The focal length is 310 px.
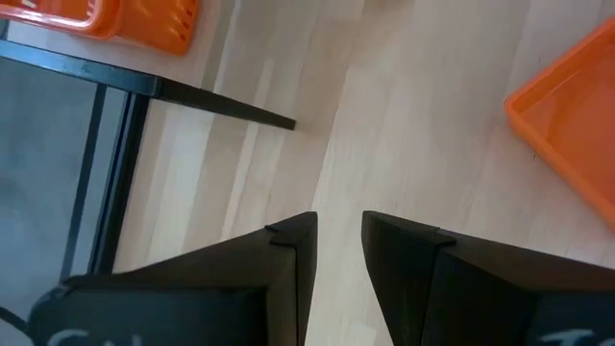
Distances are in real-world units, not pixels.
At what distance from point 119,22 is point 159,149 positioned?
26.4 cm

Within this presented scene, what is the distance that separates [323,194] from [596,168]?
223 mm

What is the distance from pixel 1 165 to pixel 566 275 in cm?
68.7

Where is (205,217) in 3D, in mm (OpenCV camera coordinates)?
(-121, 48, 357)

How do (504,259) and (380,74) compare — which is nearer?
(504,259)

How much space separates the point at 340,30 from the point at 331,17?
18mm

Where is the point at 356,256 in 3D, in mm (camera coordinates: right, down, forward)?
(45, 77, 299)

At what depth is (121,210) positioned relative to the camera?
0.394m

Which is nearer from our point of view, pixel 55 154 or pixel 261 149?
pixel 261 149

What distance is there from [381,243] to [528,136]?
20.3 centimetres

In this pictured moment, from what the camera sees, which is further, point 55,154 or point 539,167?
point 55,154

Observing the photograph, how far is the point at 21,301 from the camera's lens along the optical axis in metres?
0.449

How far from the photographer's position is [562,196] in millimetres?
247

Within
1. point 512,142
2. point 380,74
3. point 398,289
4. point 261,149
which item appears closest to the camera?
point 398,289

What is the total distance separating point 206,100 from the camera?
0.189 metres

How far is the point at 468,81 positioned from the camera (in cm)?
27.3

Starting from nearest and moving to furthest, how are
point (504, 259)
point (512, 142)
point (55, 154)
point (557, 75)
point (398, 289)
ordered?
point (504, 259) < point (398, 289) < point (557, 75) < point (512, 142) < point (55, 154)

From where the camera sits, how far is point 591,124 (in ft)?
0.794

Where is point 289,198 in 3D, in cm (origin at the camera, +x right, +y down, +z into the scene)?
(-2.1, 2.3, 32.5)

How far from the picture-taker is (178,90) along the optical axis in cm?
16.8

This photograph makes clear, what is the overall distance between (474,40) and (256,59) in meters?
0.217

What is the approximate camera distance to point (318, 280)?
0.311 metres

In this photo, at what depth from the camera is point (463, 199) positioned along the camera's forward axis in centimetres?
27.1
